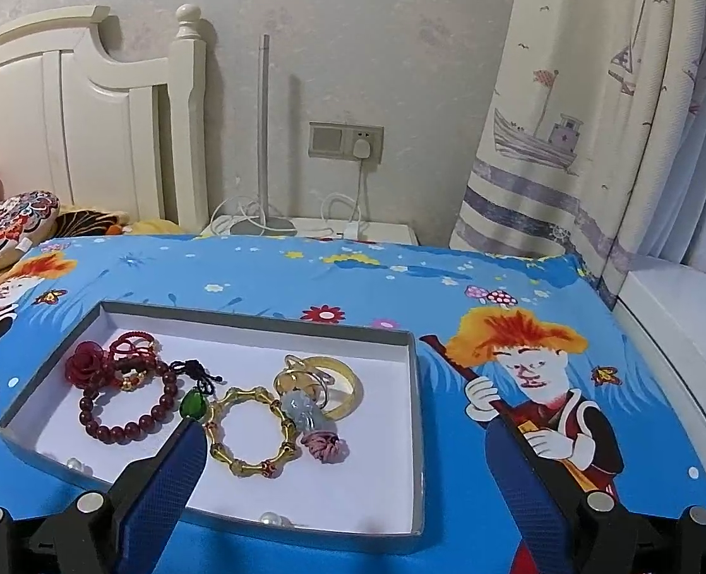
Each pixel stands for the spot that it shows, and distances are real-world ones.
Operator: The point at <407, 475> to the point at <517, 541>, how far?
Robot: approx 8.5 cm
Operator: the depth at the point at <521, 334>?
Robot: Depth: 37.2 cm.
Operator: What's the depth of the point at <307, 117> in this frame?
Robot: 86.4 cm from the camera.
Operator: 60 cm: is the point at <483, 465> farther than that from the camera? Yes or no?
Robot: no
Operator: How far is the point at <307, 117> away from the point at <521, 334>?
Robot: approx 72.4 cm
